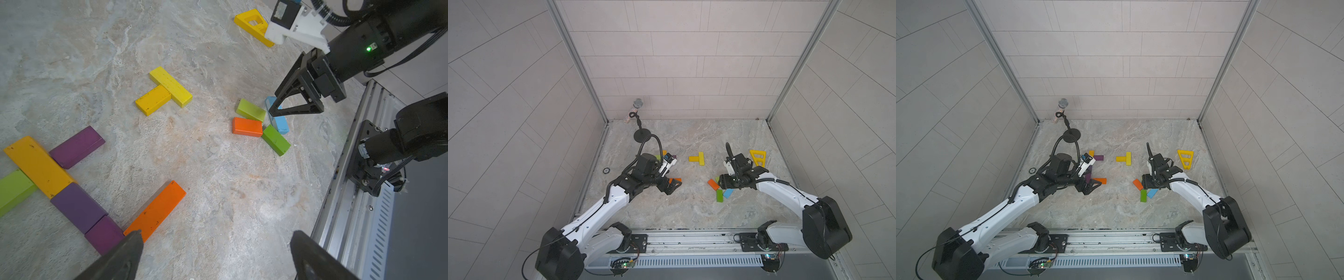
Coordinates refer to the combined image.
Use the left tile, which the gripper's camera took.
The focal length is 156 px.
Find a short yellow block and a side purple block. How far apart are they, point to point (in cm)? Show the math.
Short yellow block: at (152, 99), depth ≈ 27.8 cm
Side purple block: at (77, 146), depth ≈ 22.0 cm
Gap across the image ≈ 11.3 cm
Depth gap = 27.8 − 22.0 = 5.8 cm
Distance = √(gap across the image² + depth gap²) = √(11.3² + 5.8²) = 12.7 cm
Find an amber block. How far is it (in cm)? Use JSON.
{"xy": [39, 165], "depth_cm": 20.0}
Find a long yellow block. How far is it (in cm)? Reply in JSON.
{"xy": [171, 86], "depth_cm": 29.8}
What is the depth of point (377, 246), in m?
0.29
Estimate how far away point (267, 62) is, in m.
0.42
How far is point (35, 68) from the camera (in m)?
0.26
